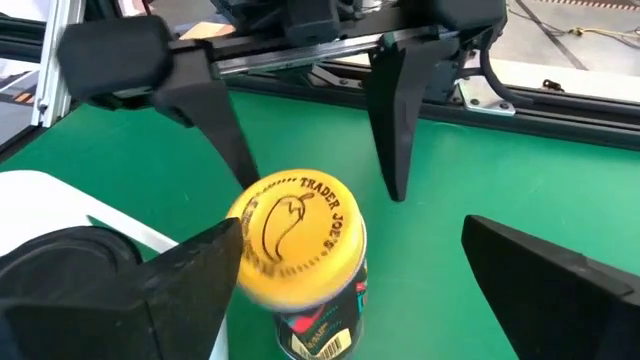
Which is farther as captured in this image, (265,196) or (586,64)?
(586,64)

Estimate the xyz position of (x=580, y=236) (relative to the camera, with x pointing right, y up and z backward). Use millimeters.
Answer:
(204, -46, -249)

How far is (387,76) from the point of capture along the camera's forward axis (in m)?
0.162

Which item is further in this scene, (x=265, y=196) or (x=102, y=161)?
(x=102, y=161)

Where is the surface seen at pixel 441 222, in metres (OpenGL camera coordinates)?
(0.096, -0.035, -0.251)

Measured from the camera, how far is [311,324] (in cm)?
11.2

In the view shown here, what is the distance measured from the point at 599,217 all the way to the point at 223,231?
310mm

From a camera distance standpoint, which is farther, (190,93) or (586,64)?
(586,64)

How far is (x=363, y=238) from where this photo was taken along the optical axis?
117mm

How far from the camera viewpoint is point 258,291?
0.100m

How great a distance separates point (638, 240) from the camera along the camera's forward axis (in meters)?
0.249

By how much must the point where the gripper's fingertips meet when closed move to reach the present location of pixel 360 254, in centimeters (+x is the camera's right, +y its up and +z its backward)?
(0.4, -0.7, 0.2)

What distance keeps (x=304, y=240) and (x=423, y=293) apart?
5.39 inches

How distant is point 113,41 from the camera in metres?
0.113

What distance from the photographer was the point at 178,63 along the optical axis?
125mm

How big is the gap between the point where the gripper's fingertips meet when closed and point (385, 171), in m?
0.073

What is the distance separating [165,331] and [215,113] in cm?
8.9

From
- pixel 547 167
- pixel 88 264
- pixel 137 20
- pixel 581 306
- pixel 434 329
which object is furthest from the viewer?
pixel 547 167

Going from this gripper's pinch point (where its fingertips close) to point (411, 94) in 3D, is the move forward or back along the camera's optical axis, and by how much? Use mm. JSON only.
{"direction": "forward", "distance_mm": 46}

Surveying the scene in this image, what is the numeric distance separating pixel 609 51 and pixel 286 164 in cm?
356.8

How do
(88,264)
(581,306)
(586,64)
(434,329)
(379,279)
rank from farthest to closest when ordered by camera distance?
1. (586,64)
2. (379,279)
3. (434,329)
4. (88,264)
5. (581,306)

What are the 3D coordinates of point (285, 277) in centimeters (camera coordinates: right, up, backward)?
(-1.0, -3.1, -9.9)

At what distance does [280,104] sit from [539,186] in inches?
10.39

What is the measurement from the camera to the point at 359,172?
0.287 m

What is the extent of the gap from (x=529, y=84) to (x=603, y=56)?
3096mm

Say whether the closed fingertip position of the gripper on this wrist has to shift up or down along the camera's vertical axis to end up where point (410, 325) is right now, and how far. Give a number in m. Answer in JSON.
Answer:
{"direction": "down", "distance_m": 0.070}

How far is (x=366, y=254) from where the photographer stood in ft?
0.746
